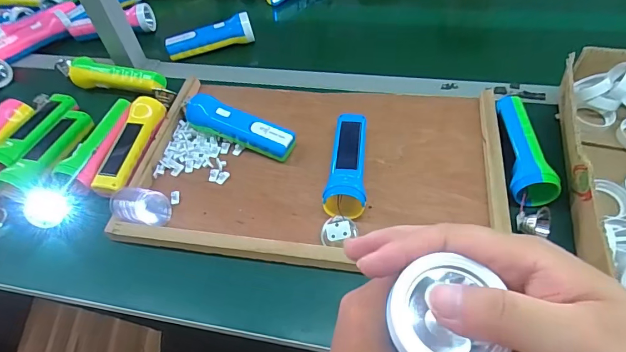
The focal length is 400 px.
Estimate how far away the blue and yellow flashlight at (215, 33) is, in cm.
73.6
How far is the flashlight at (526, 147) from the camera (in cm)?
50.9
